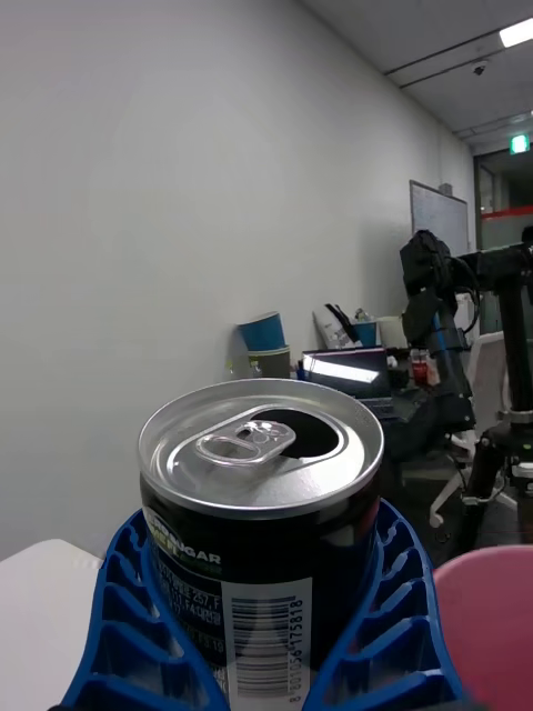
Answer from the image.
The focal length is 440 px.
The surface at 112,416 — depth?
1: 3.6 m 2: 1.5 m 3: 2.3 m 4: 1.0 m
2: 1.5 m
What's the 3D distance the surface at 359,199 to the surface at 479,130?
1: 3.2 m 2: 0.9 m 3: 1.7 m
1: 3.2 m
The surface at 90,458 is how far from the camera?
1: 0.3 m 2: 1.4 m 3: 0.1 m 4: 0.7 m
2: 1.4 m
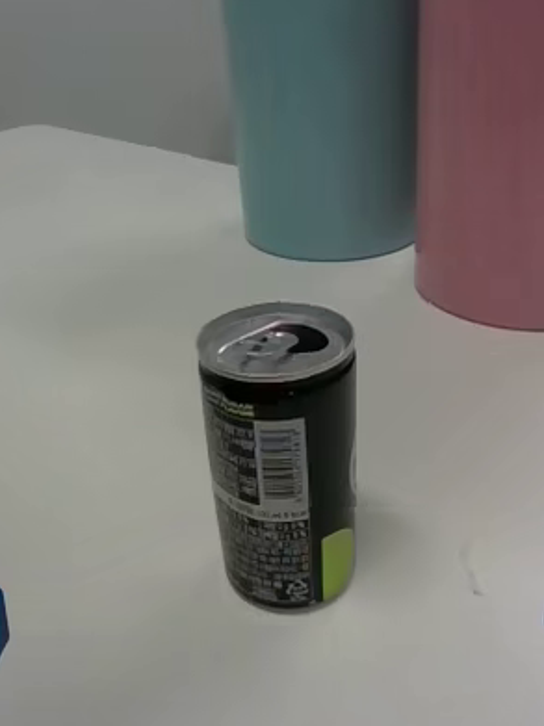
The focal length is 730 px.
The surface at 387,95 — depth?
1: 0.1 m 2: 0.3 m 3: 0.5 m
3: 0.5 m
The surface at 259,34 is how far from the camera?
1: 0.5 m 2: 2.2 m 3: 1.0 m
1: 0.5 m
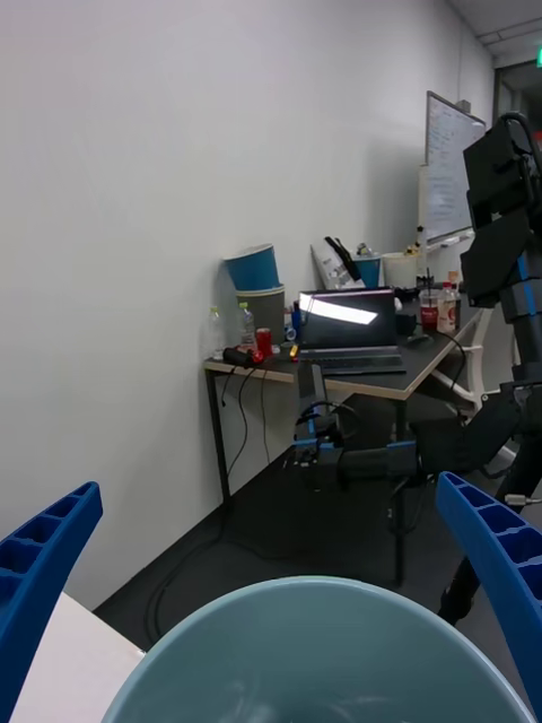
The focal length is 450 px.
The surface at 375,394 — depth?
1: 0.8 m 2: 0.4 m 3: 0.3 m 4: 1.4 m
4: 1.4 m
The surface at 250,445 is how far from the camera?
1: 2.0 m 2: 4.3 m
1: 2.0 m
